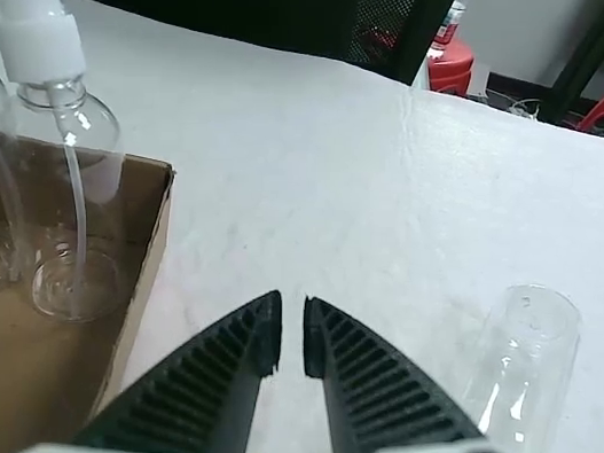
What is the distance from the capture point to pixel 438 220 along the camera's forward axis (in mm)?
323

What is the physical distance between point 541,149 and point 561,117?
5.897 feet

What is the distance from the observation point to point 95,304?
8.68 inches

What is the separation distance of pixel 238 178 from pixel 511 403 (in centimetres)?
19.0

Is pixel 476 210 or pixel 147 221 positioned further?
pixel 476 210

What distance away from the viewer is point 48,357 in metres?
0.208

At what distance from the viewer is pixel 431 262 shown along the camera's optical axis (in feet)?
0.968

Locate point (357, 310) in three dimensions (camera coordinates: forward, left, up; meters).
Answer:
(0.259, -0.028, -0.042)

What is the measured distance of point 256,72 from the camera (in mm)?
404

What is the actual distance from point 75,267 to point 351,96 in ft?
0.874

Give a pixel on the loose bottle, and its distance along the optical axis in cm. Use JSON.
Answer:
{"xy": [518, 371], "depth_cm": 25.2}

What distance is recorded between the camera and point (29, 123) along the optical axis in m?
0.161

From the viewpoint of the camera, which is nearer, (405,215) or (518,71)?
(405,215)

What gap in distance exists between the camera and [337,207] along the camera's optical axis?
1.024 ft

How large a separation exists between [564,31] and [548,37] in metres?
0.057

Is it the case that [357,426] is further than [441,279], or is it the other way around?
[441,279]

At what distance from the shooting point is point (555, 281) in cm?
30.6

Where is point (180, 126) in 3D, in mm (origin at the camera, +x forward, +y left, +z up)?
(334, 78, 64)
